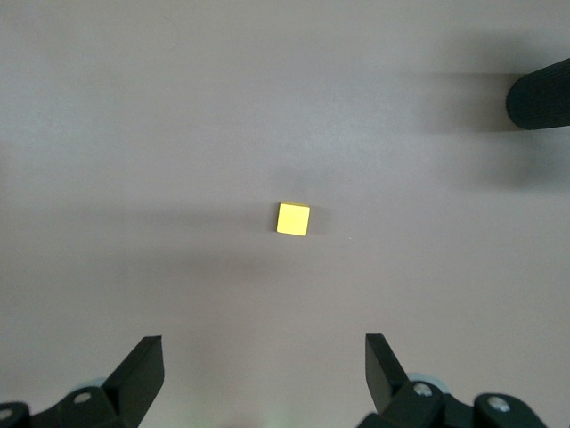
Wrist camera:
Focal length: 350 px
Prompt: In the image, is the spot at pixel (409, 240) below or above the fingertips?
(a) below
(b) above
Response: (b) above

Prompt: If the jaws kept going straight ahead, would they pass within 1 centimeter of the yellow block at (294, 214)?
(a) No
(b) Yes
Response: (a) No

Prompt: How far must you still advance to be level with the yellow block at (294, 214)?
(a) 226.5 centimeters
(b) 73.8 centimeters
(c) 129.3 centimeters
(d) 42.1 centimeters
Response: (d) 42.1 centimeters

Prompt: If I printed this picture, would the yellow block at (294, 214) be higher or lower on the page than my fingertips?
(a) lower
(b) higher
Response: (b) higher

